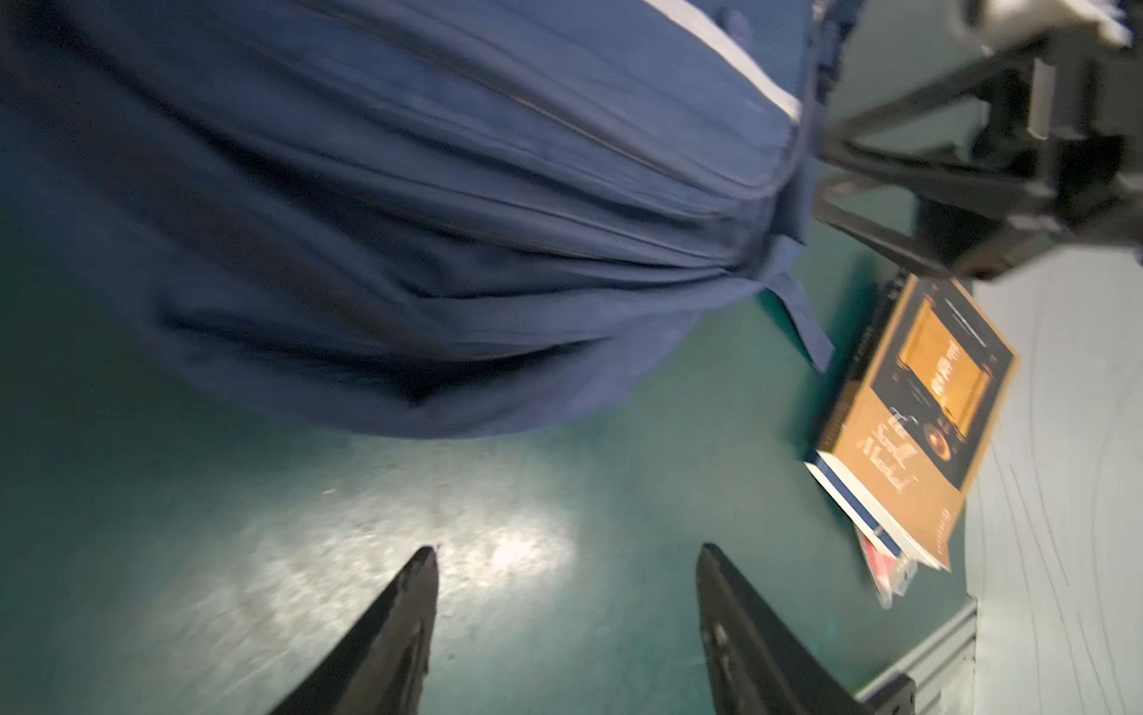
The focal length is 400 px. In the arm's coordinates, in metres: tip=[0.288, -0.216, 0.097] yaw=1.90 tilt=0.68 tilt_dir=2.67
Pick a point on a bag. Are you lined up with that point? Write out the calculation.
Bag: pixel (411, 217)
Going straight down, the gripper lands at: (458, 473)
Gap right in the image ≈ -0.026 m
Gap up in the image ≈ 0.088 m
Image right, in the arm's axes = (cos(yaw), sin(yaw)) = (cos(1.90), sin(1.90)) = (-0.323, 0.946)
Image up, in the arm's axes = (-sin(yaw), cos(yaw)) = (-0.946, -0.323)
Move = gap right × image right + gap up × image up = -0.026 × (-0.323, 0.946) + 0.088 × (-0.946, -0.323) = (-0.075, -0.053) m
Target = tip + move = (0.288, -0.216) + (-0.075, -0.053) = (0.213, -0.269) m
Length of the move = √((-0.075)² + (-0.053)²) = 0.092 m
Lined up (within 0.02 m)? 0.092 ≥ 0.02, so no
